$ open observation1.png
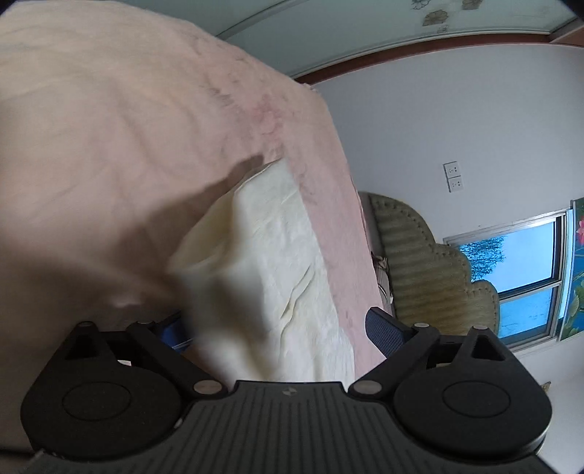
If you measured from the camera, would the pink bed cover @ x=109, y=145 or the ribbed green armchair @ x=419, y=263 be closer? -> pink bed cover
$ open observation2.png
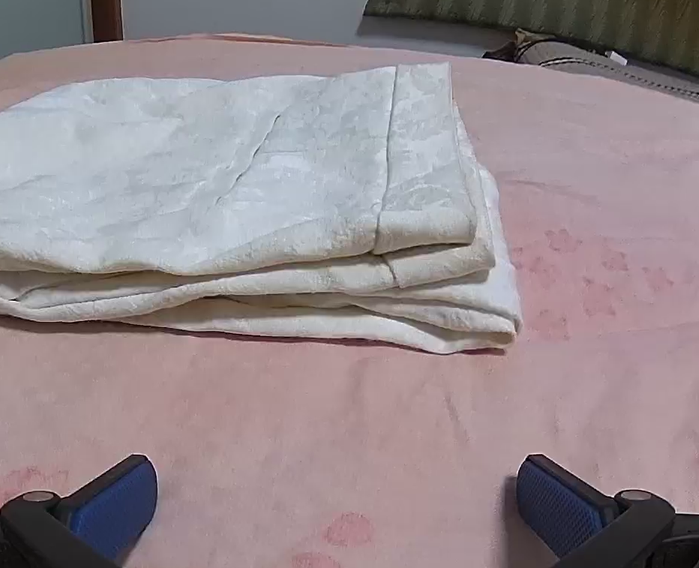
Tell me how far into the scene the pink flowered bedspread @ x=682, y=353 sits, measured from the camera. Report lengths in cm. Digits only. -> 18.6
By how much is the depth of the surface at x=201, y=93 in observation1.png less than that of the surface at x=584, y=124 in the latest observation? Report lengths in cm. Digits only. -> 23.7
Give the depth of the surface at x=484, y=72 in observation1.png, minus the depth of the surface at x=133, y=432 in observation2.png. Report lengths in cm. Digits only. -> 90.5
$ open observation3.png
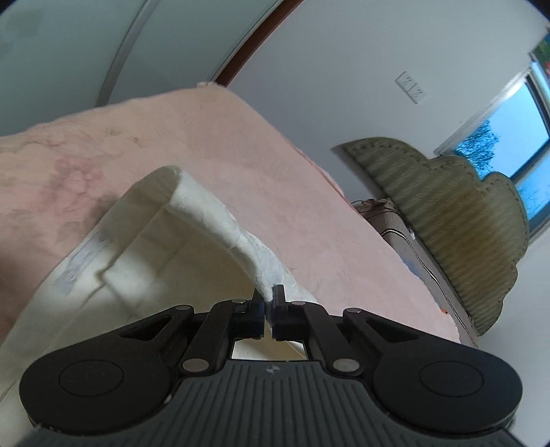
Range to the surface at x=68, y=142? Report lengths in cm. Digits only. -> 18.6
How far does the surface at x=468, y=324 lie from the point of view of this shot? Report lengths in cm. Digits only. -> 143.9
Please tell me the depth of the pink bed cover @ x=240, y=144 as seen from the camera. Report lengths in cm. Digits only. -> 42.4
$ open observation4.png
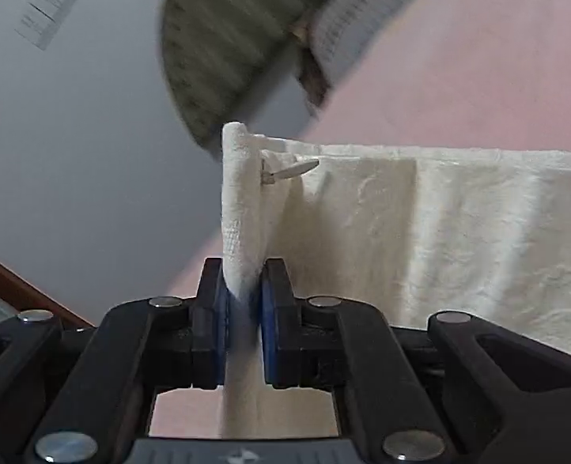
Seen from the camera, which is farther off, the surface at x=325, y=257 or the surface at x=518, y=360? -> surface at x=325, y=257
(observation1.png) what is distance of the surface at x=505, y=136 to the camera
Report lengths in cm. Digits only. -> 117.4
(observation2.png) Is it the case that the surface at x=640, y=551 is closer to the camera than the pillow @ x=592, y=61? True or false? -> true
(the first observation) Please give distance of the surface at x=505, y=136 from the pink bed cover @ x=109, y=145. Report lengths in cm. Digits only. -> 188.8
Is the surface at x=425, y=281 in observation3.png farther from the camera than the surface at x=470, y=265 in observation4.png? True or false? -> true
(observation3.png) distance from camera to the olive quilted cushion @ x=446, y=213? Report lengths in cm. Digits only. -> 134.0
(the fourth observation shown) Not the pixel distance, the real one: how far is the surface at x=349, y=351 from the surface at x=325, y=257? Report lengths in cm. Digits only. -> 7.2
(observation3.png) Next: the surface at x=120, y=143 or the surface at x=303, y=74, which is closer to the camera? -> surface at x=120, y=143
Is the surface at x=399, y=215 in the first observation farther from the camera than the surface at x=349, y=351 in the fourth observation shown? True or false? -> true
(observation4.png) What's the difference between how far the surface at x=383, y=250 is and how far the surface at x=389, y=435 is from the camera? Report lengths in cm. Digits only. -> 9.4
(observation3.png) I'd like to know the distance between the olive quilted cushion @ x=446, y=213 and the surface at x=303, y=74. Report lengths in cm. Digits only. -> 119.8
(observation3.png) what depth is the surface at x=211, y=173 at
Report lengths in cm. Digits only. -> 32.3
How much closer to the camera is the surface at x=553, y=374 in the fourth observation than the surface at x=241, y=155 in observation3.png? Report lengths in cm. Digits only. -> 32.8
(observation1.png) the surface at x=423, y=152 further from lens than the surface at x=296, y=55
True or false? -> true
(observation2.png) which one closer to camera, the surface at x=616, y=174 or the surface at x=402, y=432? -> surface at x=402, y=432
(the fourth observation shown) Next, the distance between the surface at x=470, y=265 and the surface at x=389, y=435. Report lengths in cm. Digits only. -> 10.1
